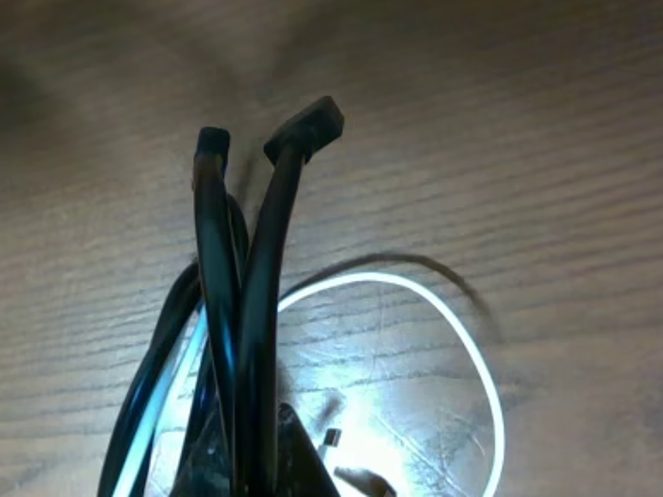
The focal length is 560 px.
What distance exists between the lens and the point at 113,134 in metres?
0.203

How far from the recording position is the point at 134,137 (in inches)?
7.99

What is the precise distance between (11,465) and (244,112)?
182mm

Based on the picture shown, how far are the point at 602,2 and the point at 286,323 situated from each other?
0.494ft

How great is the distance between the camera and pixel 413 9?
0.650ft

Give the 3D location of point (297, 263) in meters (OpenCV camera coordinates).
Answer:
(-0.014, 0.006, 0.210)

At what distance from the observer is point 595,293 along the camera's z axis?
0.211 m

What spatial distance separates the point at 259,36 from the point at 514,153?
0.321 ft

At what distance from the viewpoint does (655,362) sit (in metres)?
0.215

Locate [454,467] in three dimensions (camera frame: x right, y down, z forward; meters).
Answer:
(0.046, 0.084, 0.221)

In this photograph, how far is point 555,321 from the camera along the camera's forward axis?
0.213m

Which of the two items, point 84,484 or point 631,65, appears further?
point 84,484

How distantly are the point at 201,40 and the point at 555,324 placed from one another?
16.3 cm

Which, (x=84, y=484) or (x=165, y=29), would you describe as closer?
(x=165, y=29)

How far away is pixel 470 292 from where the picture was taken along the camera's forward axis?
8.32 inches

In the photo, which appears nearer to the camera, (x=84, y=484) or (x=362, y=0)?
(x=362, y=0)

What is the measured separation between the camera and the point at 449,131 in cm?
20.4
